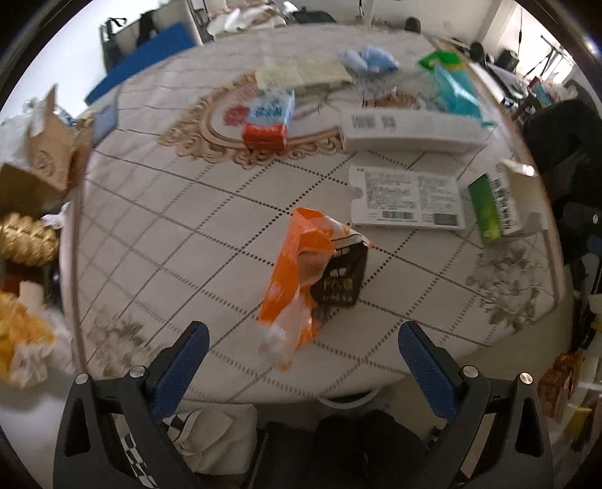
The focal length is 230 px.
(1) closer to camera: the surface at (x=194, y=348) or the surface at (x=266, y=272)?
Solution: The surface at (x=194, y=348) is closer to the camera.
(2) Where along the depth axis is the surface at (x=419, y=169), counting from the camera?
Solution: The surface at (x=419, y=169) sits about 267 millimeters away.
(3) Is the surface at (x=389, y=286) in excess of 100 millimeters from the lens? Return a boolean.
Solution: true
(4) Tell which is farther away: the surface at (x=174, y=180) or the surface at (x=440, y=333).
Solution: Farther: the surface at (x=174, y=180)
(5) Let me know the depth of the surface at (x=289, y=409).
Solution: About 828 millimeters.
